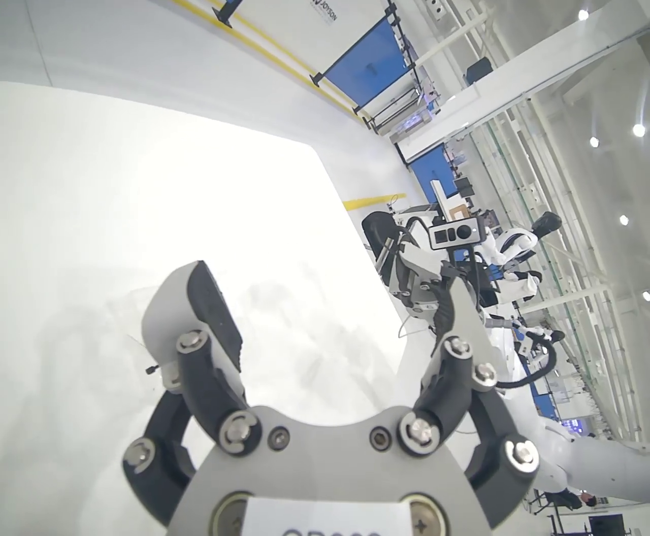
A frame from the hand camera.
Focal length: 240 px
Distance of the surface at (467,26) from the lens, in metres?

Its depth is about 3.651 metres.

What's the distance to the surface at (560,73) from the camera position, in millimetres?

3216 millimetres or so.

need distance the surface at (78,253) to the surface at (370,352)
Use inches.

It comes to 18.2 inches.

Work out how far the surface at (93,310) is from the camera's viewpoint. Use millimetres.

That's 187 millimetres.

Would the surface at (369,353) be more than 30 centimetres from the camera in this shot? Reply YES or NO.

YES.

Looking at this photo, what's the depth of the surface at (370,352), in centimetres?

49.5 centimetres, roughly.

